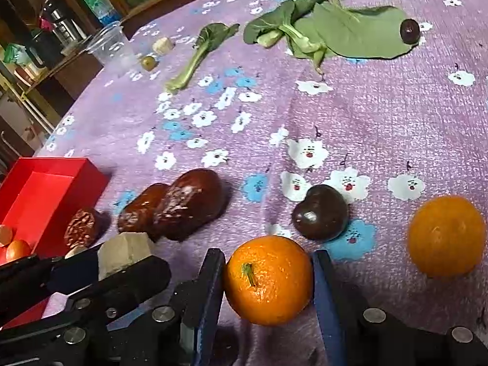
Suppose a haze effect is added that grows stronger toward the top of the picture; which of the dark plum or the orange mandarin at (268,280) looks hazier?
(A) the dark plum
(B) the orange mandarin
(A) the dark plum
Is the dark plum's pixel x-coordinate less than half the image width?
(A) no
(B) yes
(A) no
